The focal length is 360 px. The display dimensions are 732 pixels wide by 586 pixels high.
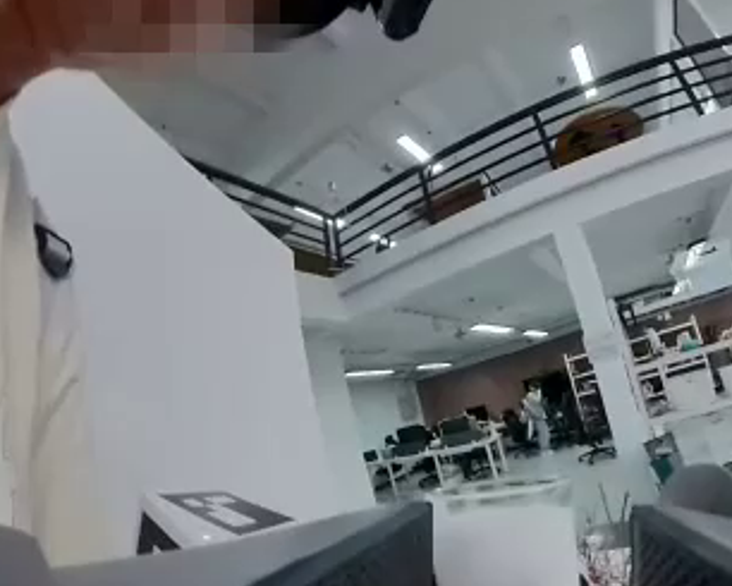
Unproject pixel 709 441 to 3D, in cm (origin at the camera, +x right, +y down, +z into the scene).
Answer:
(260.6, 117.4, 179.2)

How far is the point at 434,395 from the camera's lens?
26.652ft

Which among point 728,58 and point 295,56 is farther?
point 295,56

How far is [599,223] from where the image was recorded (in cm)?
245.9

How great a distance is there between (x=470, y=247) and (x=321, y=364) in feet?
10.205

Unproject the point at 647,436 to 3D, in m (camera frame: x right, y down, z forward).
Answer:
(1.864, 0.998, 1.820)

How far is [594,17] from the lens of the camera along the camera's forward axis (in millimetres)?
3723

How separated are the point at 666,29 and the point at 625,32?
1.979 ft

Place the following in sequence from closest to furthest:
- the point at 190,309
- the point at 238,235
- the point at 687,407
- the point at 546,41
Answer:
the point at 190,309, the point at 238,235, the point at 687,407, the point at 546,41

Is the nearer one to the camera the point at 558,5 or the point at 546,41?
the point at 558,5

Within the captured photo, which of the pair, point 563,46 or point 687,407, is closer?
point 687,407

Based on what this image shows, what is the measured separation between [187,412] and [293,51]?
186.09 inches

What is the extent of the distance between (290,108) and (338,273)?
2686mm

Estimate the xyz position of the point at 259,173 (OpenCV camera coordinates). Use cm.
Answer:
(-178.5, -191.9, 617.6)

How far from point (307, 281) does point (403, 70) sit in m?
2.952

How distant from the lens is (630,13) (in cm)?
349.9

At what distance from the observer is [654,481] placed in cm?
171.4

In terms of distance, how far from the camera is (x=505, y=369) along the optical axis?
713.8 cm

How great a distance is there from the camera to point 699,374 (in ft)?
5.628

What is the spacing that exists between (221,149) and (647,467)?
6.609m

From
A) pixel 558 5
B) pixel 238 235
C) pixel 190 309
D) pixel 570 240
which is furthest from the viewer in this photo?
pixel 558 5

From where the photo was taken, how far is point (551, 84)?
193.51 inches

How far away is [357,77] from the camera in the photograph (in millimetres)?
4640
